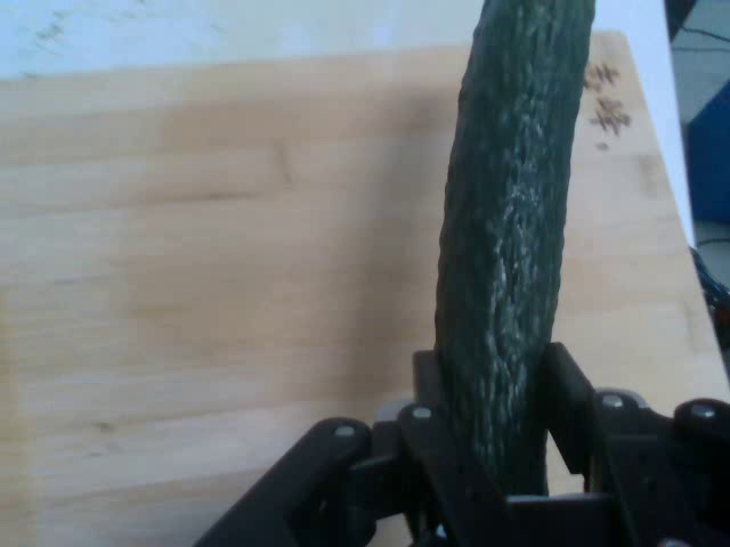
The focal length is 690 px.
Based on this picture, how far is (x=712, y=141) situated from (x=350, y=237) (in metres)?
1.005

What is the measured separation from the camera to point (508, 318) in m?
0.171

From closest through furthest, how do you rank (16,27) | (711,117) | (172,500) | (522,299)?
(522,299) < (172,500) < (16,27) < (711,117)

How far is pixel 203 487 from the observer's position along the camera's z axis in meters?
0.269

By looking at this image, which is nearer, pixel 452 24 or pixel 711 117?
pixel 452 24

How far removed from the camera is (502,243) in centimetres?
17.5

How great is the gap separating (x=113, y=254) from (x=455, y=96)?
0.171 meters

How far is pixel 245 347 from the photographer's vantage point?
285 millimetres

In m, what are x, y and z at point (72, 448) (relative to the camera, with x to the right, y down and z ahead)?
(-0.113, 0.068, 0.269)

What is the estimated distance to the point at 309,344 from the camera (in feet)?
0.942

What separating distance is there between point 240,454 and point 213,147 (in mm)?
134

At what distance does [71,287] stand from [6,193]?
0.052 meters

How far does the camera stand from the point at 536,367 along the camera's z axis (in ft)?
0.567

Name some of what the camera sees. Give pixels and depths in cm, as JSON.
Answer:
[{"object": "bumpy cucumber", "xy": [513, 250], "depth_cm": 17.5}, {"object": "board", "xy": [205, 250], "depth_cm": 29.5}]

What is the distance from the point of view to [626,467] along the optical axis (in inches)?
4.27

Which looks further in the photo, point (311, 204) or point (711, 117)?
point (711, 117)

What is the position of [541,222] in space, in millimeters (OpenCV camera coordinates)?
(45, -13, 179)

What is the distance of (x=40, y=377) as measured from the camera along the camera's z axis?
276mm
